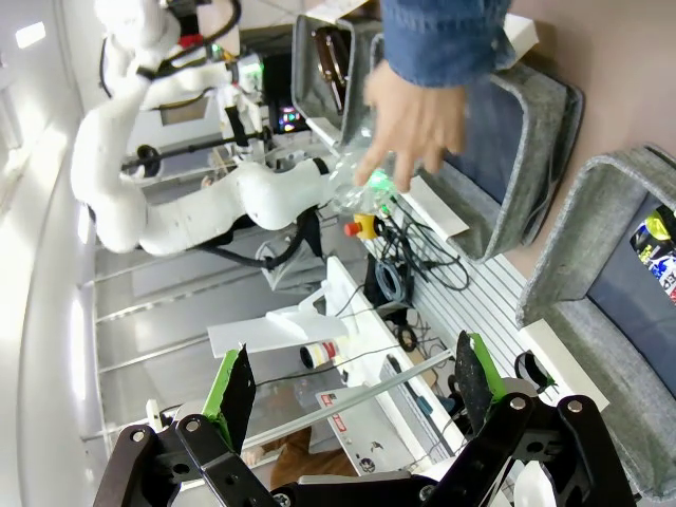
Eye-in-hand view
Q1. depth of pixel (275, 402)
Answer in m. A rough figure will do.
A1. around 3.2 m

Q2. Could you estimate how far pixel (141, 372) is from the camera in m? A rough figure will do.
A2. around 2.9 m

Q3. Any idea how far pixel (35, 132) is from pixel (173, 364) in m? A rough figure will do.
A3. around 2.6 m

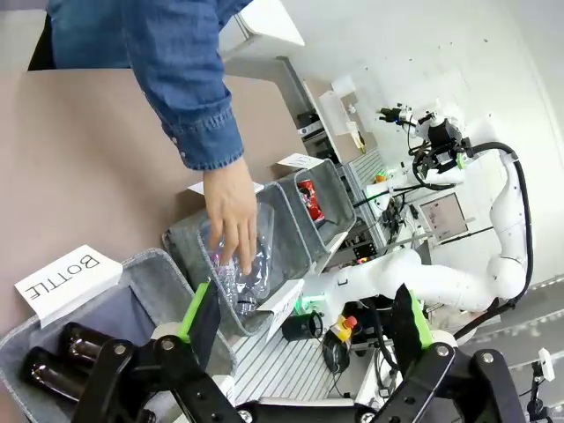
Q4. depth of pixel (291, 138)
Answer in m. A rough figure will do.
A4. around 1.0 m

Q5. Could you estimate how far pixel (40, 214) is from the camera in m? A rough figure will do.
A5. around 0.4 m

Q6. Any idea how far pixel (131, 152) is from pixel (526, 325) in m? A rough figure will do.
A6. around 4.0 m

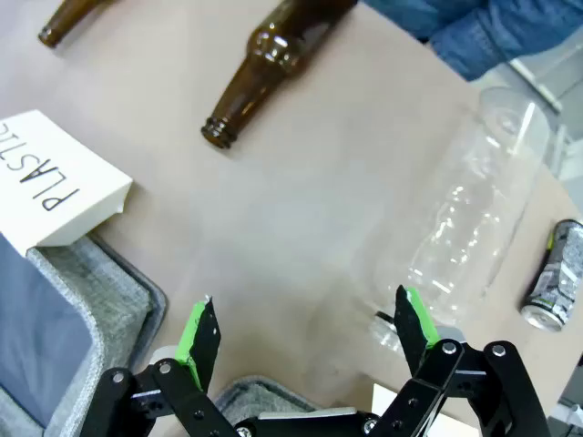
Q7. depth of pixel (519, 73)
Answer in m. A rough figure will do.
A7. around 1.3 m

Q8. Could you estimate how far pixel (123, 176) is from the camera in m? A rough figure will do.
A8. around 0.2 m

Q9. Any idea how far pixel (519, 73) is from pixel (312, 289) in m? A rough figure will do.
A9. around 1.8 m

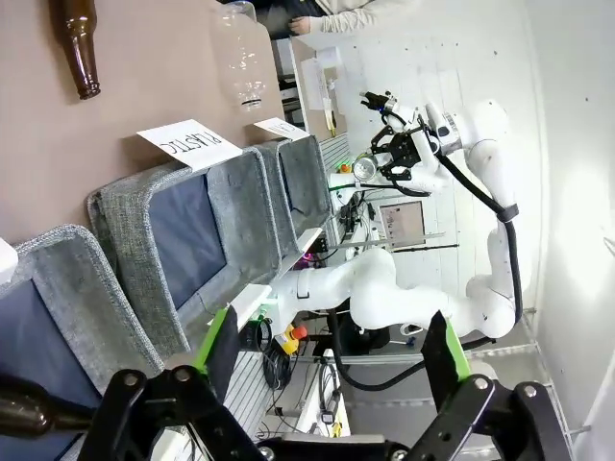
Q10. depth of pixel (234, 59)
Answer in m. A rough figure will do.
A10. around 0.7 m

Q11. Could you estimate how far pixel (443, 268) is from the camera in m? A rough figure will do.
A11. around 3.7 m

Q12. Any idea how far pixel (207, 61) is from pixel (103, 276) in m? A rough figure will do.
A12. around 0.5 m

